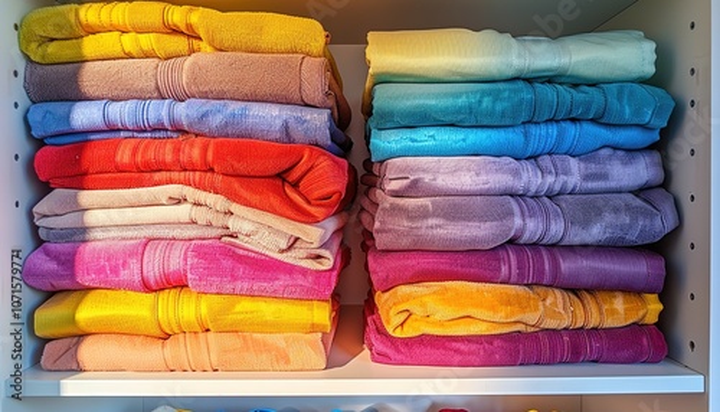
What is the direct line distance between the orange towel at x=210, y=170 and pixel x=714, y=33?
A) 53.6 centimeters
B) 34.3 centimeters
A)
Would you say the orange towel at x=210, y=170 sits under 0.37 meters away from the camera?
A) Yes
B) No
B)
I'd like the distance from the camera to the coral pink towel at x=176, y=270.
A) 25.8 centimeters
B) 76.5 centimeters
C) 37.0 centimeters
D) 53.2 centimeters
B)
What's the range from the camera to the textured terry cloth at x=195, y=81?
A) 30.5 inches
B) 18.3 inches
A)
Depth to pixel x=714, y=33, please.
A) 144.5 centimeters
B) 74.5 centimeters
B)
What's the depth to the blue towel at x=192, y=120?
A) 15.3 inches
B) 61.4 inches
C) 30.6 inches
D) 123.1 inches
C)
